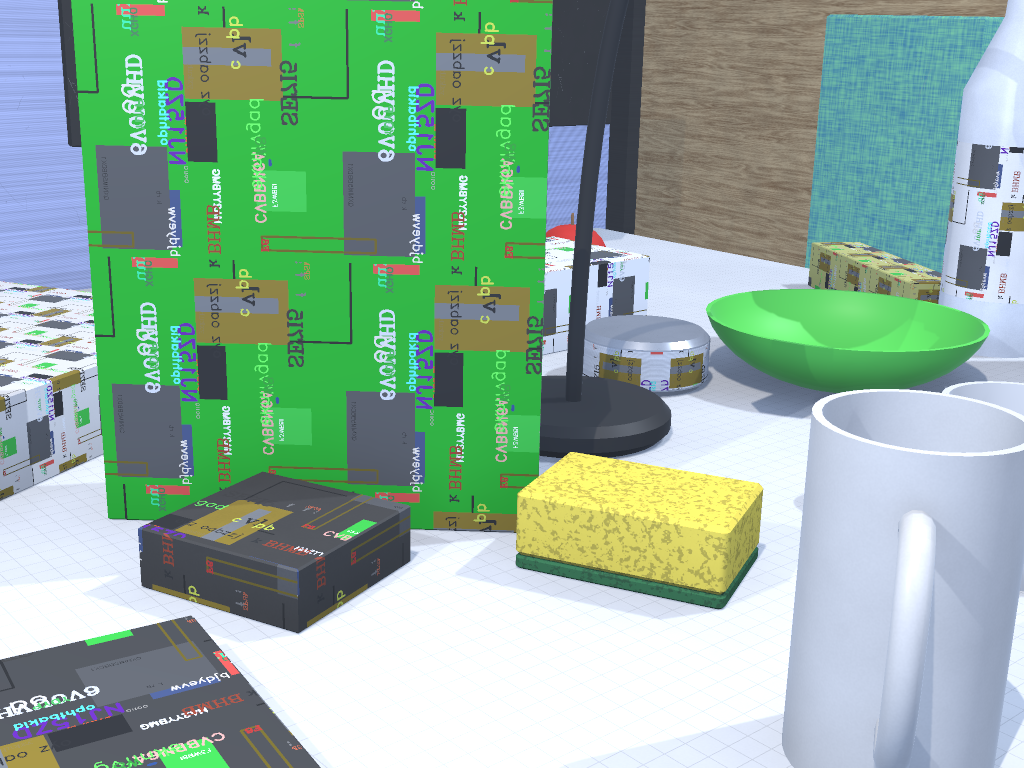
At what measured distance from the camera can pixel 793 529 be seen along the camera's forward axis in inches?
23.39

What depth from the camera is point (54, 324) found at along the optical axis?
2.427 ft

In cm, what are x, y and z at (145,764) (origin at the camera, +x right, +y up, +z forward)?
(-10.6, -11.0, 36.6)

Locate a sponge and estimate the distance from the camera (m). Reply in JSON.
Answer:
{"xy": [640, 528], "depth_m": 0.515}

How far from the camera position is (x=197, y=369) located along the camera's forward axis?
1.855 feet

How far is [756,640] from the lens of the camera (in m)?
0.486

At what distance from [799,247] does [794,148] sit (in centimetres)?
28.9

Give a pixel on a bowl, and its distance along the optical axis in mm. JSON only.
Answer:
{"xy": [847, 331], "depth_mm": 913}

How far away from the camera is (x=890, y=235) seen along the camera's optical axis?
6.998ft

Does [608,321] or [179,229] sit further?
[608,321]

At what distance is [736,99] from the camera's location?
3.870 metres

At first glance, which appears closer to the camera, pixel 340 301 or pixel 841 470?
pixel 841 470

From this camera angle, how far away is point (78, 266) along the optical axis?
3.485 feet

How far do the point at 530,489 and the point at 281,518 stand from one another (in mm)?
105

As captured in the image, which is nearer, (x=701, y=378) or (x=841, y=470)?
(x=841, y=470)

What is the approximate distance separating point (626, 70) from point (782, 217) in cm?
162.8

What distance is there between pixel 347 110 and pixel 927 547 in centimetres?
31.0

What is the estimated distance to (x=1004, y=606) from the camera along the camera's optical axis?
14.56 inches

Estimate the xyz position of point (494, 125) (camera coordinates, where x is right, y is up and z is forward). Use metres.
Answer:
(-0.007, 0.109, 0.531)
